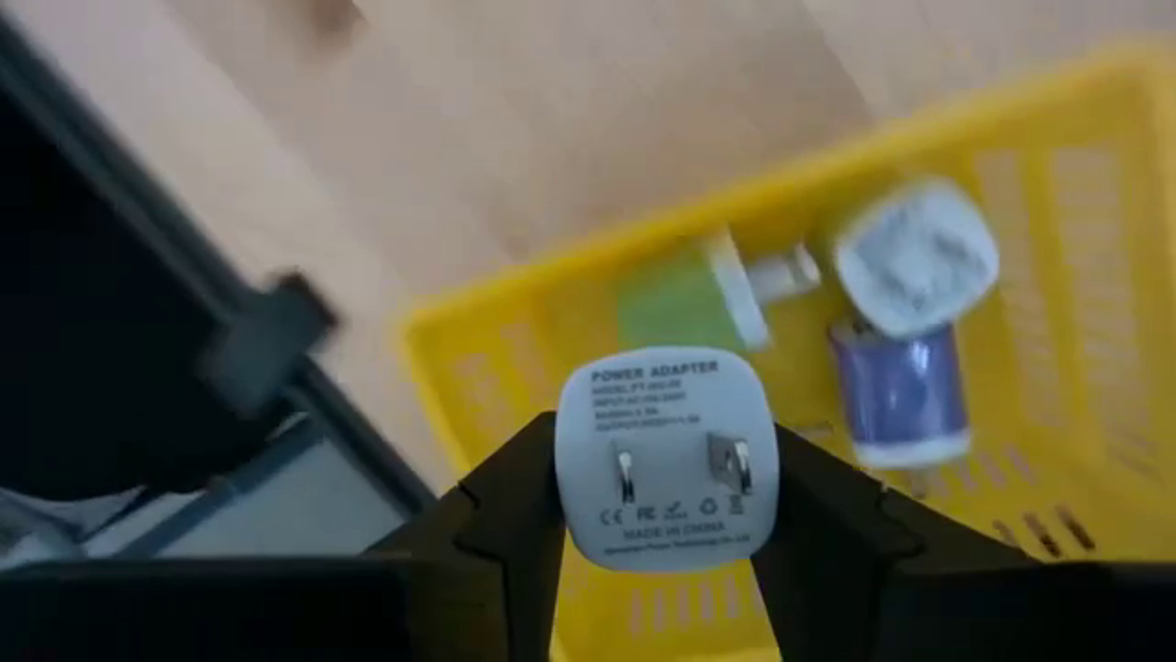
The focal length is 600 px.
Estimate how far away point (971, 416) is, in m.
0.186
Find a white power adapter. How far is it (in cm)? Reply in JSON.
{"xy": [669, 423], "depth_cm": 8.1}
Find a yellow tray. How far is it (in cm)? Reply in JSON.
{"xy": [482, 385], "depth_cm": 17.2}
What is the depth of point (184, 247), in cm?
21.0
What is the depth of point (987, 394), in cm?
18.3
